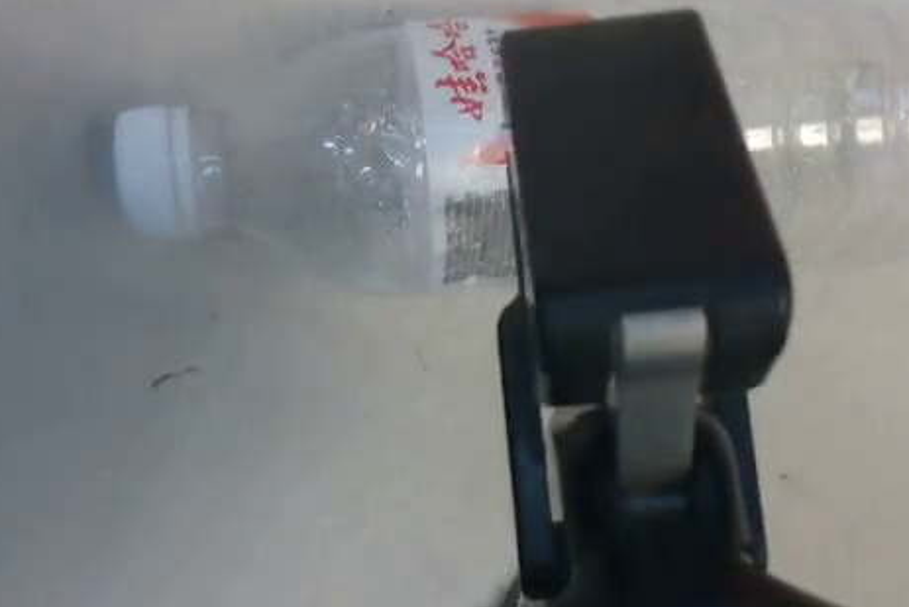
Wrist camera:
Would a gripper nudging the cap @ (154, 154) straight to the image's vertical midline push it right or left?
A: left
B: right
B
If this photo were mirrored horizontally, which would appear on the left, the bottle @ (890, 122) or the cap @ (154, 154)?
A: the cap
B: the bottle
B
